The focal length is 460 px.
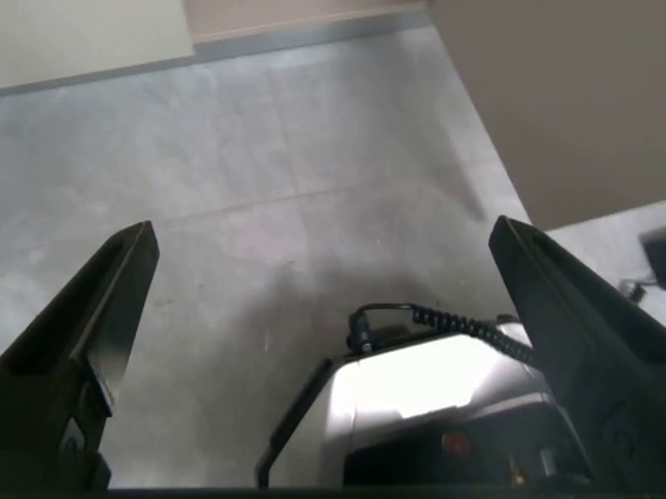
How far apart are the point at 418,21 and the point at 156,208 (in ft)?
1.842

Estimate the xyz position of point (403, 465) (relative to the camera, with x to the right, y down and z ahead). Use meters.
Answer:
(0.076, 0.239, 0.500)

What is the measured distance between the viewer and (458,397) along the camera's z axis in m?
0.526

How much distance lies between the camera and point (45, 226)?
673 mm

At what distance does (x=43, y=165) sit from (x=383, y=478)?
0.672 meters

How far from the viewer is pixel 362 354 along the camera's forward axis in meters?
0.538

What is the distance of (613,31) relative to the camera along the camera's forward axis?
1.567ft

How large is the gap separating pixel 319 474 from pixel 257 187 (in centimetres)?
44.9

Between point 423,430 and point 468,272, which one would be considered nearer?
point 423,430

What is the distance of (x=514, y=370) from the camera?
0.532m

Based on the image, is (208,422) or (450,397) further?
(208,422)

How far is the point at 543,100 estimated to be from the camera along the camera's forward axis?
1.935ft

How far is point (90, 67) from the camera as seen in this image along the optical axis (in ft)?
2.004

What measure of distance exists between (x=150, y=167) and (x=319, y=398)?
46.6 cm

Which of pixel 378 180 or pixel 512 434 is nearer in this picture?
pixel 512 434

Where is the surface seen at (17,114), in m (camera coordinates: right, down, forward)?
(-0.503, -0.216, 0.668)

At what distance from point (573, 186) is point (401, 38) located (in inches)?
16.63

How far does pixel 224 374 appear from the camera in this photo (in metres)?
0.703

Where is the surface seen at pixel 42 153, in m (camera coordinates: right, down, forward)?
(-0.466, -0.155, 0.676)

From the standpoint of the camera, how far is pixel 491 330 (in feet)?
1.726

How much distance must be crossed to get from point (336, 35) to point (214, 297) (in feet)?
1.624
